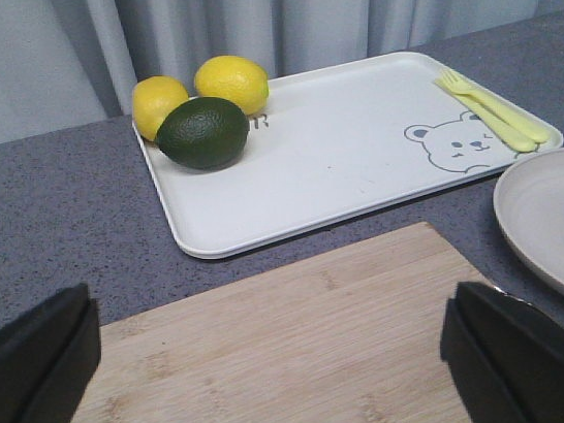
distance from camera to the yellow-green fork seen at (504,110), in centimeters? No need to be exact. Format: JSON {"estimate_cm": 53}
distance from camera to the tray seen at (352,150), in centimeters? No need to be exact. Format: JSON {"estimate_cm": 50}
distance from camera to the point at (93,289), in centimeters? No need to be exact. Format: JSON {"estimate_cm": 37}
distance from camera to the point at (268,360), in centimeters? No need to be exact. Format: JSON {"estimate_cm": 30}
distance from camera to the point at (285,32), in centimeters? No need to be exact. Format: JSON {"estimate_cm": 65}
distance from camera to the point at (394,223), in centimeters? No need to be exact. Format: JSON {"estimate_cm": 42}
